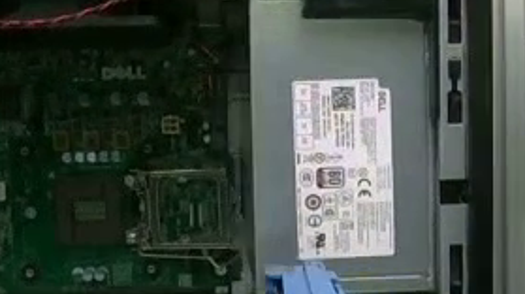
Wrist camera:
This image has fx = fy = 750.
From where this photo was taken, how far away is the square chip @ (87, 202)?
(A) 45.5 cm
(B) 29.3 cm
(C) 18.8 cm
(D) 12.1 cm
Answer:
A
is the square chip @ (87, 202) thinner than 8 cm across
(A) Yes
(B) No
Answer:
A
